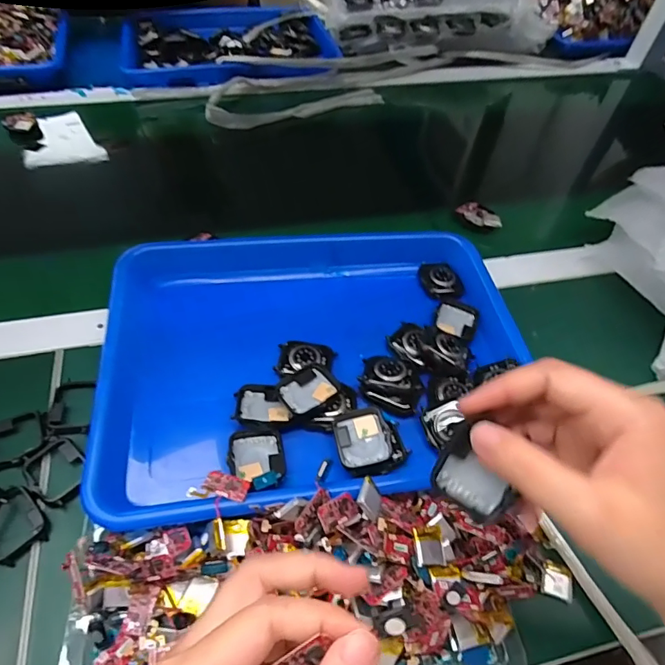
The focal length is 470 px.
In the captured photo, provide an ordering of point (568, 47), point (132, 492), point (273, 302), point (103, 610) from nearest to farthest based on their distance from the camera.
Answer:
1. point (103, 610)
2. point (132, 492)
3. point (273, 302)
4. point (568, 47)

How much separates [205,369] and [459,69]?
0.671 m

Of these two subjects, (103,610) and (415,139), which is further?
(415,139)

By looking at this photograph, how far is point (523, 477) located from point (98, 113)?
112.5 centimetres

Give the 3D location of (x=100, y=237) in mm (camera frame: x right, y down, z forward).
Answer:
(-566, -232, 1125)

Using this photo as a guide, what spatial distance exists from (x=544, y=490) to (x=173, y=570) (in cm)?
20.0

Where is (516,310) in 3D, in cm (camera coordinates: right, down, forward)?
(17.7, -2.1, 45.3)

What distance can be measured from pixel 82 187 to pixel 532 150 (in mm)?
1534

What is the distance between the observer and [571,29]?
79.4 centimetres

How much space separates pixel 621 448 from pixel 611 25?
0.886 metres

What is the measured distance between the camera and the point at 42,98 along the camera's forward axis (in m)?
0.650

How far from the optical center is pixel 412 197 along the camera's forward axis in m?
2.089

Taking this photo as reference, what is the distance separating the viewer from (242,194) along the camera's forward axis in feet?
6.895

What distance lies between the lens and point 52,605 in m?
0.281

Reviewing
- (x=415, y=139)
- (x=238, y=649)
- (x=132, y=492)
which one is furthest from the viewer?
(x=415, y=139)

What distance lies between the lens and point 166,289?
39.9cm

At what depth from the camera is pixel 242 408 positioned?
337 mm

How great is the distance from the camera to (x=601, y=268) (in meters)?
0.463

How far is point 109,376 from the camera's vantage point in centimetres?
32.9

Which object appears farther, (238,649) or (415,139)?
(415,139)

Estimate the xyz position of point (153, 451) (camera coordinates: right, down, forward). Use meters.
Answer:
(-0.126, 0.084, 0.322)

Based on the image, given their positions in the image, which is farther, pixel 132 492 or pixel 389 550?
pixel 132 492

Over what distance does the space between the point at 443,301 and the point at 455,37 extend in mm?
557
